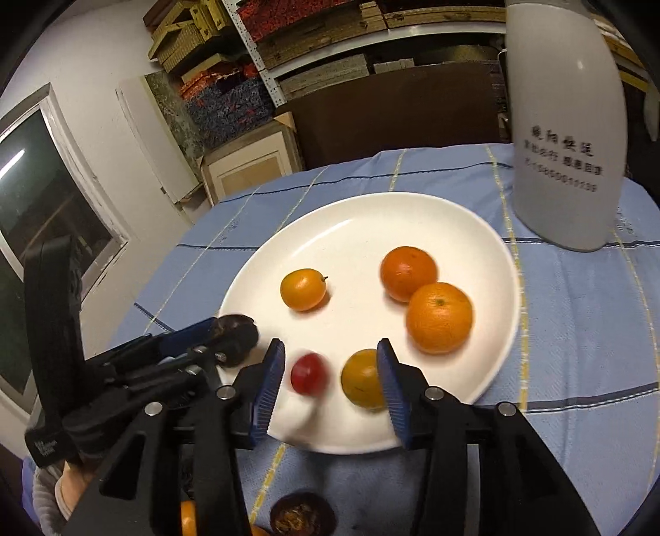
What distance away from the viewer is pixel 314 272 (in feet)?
0.709

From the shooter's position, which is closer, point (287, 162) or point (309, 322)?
point (309, 322)

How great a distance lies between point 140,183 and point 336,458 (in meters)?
1.426

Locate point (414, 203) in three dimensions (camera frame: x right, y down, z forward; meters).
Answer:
(0.086, -0.081, 0.247)

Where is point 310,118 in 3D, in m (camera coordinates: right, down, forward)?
(-0.087, -0.672, 0.891)

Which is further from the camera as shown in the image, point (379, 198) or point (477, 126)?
point (477, 126)

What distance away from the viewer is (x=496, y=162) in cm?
29.2

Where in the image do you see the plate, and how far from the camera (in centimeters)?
(351, 230), 27.8 centimeters

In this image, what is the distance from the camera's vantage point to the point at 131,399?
75 millimetres

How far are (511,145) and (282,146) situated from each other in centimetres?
91.8

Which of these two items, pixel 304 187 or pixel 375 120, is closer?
pixel 304 187

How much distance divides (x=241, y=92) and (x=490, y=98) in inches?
43.61

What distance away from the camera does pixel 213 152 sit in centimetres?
112.8

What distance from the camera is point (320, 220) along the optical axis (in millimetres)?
287

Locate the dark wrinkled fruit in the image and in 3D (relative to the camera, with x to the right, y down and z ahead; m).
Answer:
(237,337), at (-0.061, 0.037, 0.155)

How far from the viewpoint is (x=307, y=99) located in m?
0.843

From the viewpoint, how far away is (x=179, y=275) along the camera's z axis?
0.398 meters

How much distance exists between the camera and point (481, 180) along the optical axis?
0.281 meters

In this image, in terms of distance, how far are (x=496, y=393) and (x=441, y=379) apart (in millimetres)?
42
